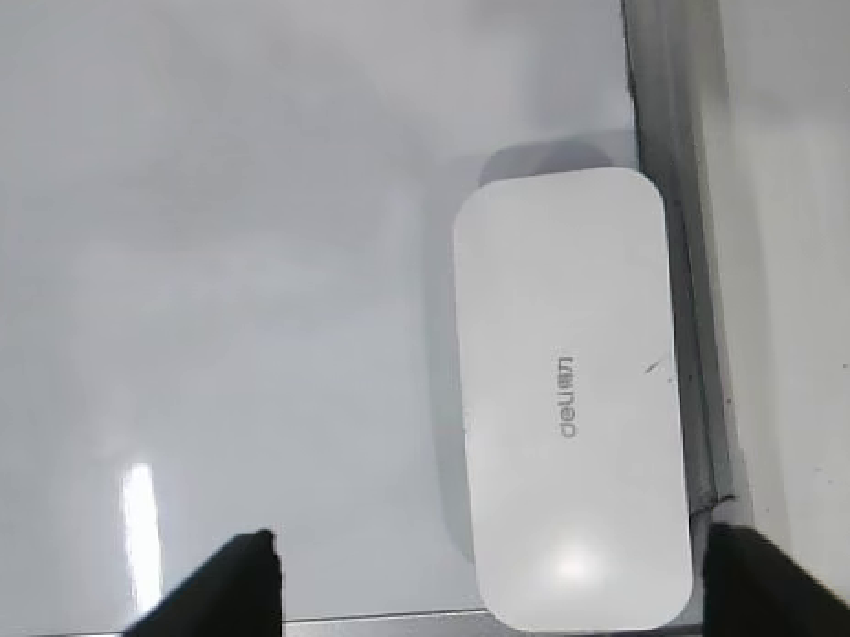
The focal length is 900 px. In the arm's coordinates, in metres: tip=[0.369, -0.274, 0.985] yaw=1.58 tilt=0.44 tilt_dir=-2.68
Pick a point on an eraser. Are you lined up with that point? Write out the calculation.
Eraser: at (572, 399)
Spot straight below the gripper: (574, 470)
Error right in the image ≈ -0.001 m
Error up in the image ≈ 0.020 m
Image right, in the arm's axes = (cos(yaw), sin(yaw)) = (cos(1.58), sin(1.58)) = (-0.009, 1.000)
Image up, in the arm's axes = (-sin(yaw), cos(yaw)) = (-1.000, -0.009)
Move = error right · image right + error up · image up = -0.001 · (-0.009, 1.000) + 0.020 · (-1.000, -0.009) = (-0.020, -0.001) m
Goal = tip + move = (0.369, -0.274) + (-0.020, -0.001) = (0.349, -0.275) m
Distance to move = √((-0.020)² + (-0.001)²) = 0.02002 m
Lined up (within 0.02 m)? 0.02002 ≥ 0.02, so no
